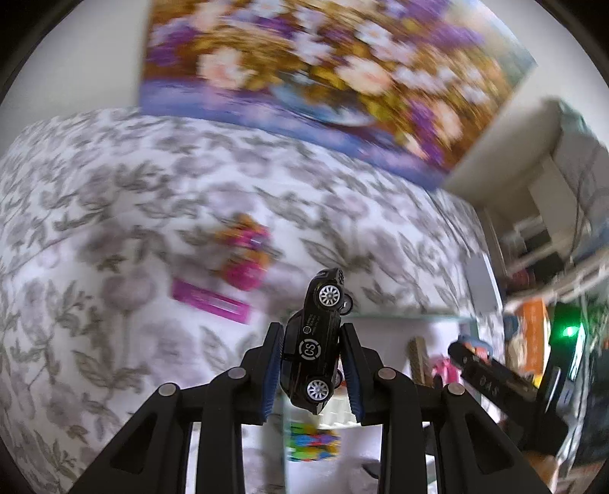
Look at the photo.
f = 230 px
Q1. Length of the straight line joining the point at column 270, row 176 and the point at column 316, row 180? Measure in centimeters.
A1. 6.6cm

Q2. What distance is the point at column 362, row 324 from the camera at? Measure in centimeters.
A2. 24.9cm

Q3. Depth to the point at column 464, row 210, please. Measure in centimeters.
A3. 44.9cm

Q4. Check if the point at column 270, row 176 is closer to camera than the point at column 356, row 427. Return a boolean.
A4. false

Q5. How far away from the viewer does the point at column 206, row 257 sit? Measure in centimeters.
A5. 22.1cm

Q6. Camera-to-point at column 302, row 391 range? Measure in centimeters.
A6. 9.1cm

